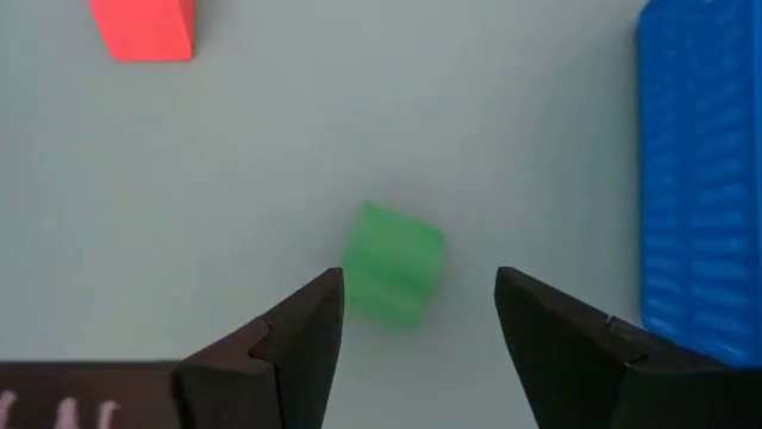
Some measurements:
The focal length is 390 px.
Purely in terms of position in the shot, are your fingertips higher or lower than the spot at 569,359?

Higher

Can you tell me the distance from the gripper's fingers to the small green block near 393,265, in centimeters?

Around 3.3 cm

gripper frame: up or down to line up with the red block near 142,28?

Up

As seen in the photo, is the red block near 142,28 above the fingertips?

Yes

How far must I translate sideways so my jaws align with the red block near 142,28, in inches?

Left by 3.8 in

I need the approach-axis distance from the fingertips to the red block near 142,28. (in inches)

Around 2.2 in

